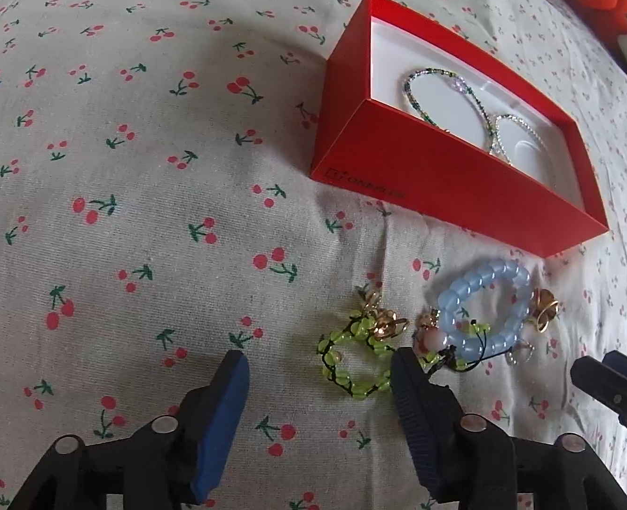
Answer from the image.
Prompt: What distance separates point column 335, row 246 from the camera?
A. 77 mm
B. 153 mm
C. 38 mm
D. 19 mm
Response: B

Prompt: Could you check if point column 506, row 97 is closer to the camera than 390 mm?
A. Yes
B. No
Response: A

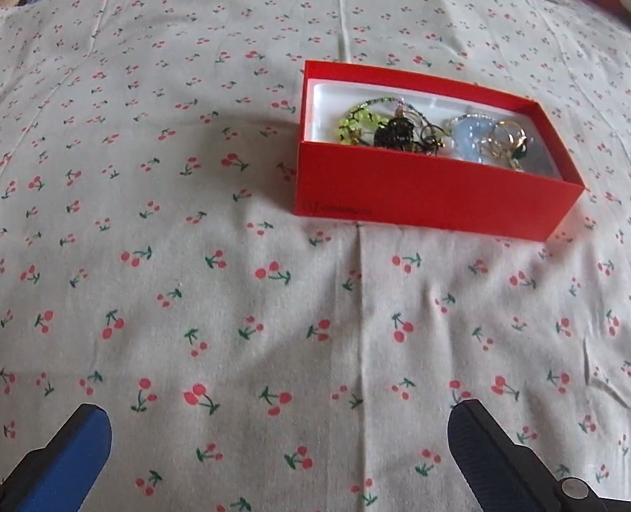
Prompt: What distance separates point column 109, row 277 from the camera?
A. 208 mm
B. 97 mm
Response: A

Prompt: Could you check if point column 481, row 299 is closer to the camera than 500 mm?
A. Yes
B. No
Response: A

